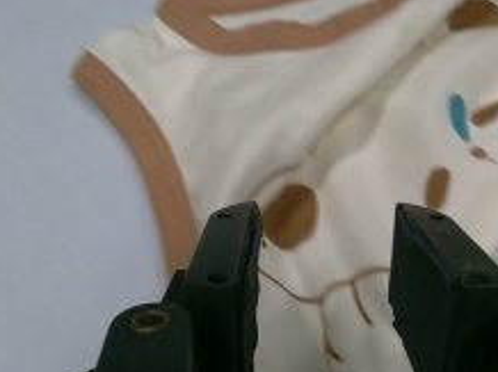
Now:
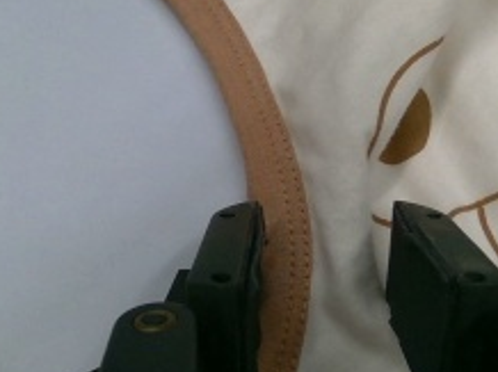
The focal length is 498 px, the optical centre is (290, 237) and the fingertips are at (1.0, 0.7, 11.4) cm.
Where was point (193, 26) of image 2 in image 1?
[135, 146]
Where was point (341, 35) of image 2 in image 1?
[234, 150]
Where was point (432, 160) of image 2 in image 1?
[318, 244]
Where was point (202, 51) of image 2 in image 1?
[140, 166]
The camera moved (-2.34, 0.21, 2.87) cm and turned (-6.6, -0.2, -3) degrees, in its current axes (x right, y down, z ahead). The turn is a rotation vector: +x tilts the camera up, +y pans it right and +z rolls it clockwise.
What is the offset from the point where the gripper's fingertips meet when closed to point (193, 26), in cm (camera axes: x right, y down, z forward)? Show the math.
Match in image 1: (135, 146)
Lens distortion: small
Corrected for the turn = (135, 146) rotated by (6.6, 0.2, 3) degrees = (139, 77)
Shift in x = 139 - 193 = -54 px
Pixels from centre = 139 - 290 = -151 px
Depth = (focal length × move right - pixels from centre × move ahead) / shift = (498 × (-2.34) - (-151) × 2.87) / (-54) = (-1165.32 - (-433.37)) / (-54) = -731.95 / (-54) = 13.6 cm
Right of the camera = (x - centre x) × depth / focal length = (193 - 290) × 13.6 / 498 = -2.6 cm
Down from the camera = (y - centre y) × depth / focal length = (26 - 237) × 13.6 / 498 = -5.8 cm
From the fingertips = (right, down, depth) - fingertips = (-2.6, -5.8, 13.6) - (1.0, 0.7, 11.4) = (-3.6, -6.5, 2.2) cm
Between the fingers? no
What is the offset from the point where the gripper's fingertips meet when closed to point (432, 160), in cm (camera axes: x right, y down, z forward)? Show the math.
Match in image 1: (318, 244)
Lens distortion: small
Corrected for the turn = (318, 244) rotated by (6.6, 0.2, 3) degrees = (321, 188)
Shift in x = 321 - 432 = -111 px
Pixels from centre = 321 - 290 = 31 px
Depth = (focal length × move right - pixels from centre × move ahead) / shift = (498 × (-2.34) - 31 × 2.87) / (-111) = (-1165.32 - 88.97) / (-111) = -1254.29 / (-111) = 11.3 cm
Right of the camera = (x - centre x) × depth / focal length = (432 - 290) × 11.3 / 498 = 3.2 cm
Down from the camera = (y - centre y) × depth / focal length = (160 - 237) × 11.3 / 498 = -1.7 cm
From the fingertips = (right, down, depth) - fingertips = (3.2, -1.7, 11.3) - (1.0, 0.7, 11.4) = (2.2, -2.4, -0.1) cm
Between the fingers? no
